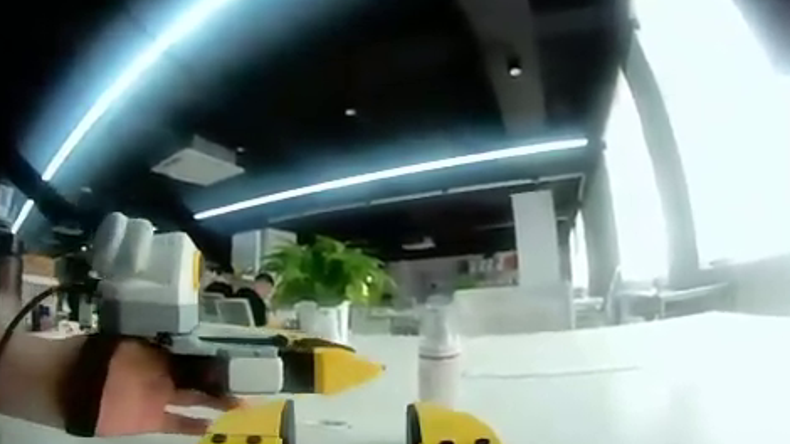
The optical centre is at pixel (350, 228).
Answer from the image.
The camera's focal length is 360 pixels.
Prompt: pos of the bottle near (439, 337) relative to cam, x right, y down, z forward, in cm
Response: (6.0, 8.1, 27.3)

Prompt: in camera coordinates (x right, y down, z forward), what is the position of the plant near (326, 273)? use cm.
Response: (-10.2, 10.1, 95.6)

